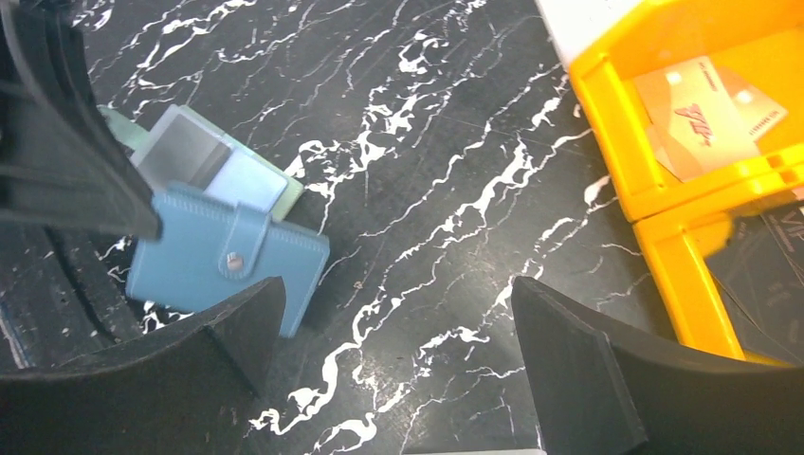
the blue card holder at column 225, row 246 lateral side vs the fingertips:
left
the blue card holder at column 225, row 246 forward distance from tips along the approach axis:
6.7 centimeters
